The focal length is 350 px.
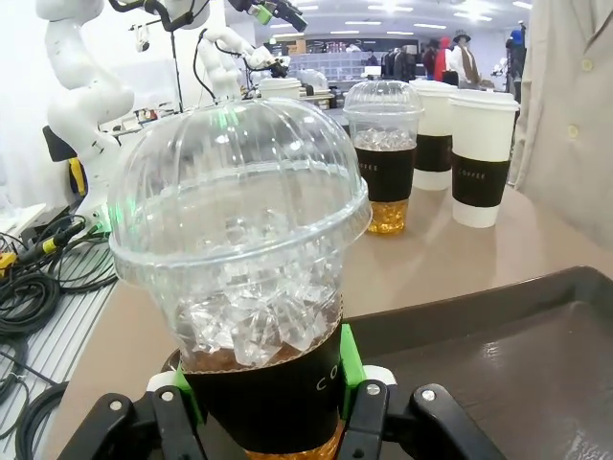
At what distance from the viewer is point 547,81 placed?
0.43 metres

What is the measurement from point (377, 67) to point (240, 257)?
6.87m

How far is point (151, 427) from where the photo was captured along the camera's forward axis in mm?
85

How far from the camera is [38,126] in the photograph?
8.040 feet

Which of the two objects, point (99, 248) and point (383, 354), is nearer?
point (383, 354)

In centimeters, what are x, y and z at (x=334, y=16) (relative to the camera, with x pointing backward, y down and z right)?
(-538.6, -400.0, 50.2)

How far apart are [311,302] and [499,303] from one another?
222 mm

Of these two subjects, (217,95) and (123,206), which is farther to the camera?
(217,95)

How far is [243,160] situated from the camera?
0.08m

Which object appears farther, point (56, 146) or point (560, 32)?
point (56, 146)

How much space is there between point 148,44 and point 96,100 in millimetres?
2057

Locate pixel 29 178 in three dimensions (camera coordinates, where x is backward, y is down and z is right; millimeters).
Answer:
(-2440, -548, -2566)

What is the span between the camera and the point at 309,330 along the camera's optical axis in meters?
0.09

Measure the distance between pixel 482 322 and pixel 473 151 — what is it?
8.30 inches

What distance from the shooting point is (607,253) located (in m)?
0.32

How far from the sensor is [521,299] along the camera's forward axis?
0.820 ft

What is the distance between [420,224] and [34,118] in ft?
11.45

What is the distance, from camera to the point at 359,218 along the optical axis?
92 mm

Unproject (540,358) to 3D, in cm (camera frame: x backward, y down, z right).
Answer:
(-21.0, 9.1, 17.7)

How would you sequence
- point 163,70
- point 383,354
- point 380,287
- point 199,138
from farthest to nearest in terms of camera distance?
point 163,70
point 380,287
point 383,354
point 199,138

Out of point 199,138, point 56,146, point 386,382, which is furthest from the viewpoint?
point 56,146

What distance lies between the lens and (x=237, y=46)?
2233 millimetres

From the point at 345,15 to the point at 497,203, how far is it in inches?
251.36
